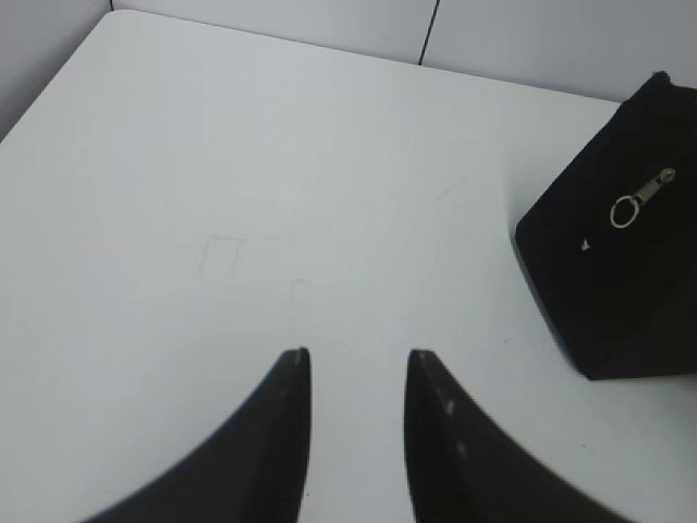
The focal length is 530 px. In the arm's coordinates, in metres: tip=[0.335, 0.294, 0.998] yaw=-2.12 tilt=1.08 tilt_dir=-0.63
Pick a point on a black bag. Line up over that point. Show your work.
Black bag: at (610, 274)
Where the gripper would land: below the picture
Offset right in the picture ~ 0.189 m
Offset up in the picture ~ 0.163 m
Picture right, in the arm's axes = (cos(yaw), sin(yaw)) = (cos(-2.12), sin(-2.12)) = (-0.522, -0.853)
Picture up, in the arm's axes = (-sin(yaw), cos(yaw)) = (0.853, -0.522)
Move = offset right * picture right + offset up * picture up = 0.189 * (-0.522, -0.853) + 0.163 * (0.853, -0.522) = (0.040, -0.246) m
New position = tip + move = (0.335, 0.294) + (0.040, -0.246) = (0.375, 0.048) m
Length of the move = sqrt(0.040**2 + (-0.246)**2) = 0.249 m
Lined up before moving (within 0.02 m)? 0.249 >= 0.02, so no
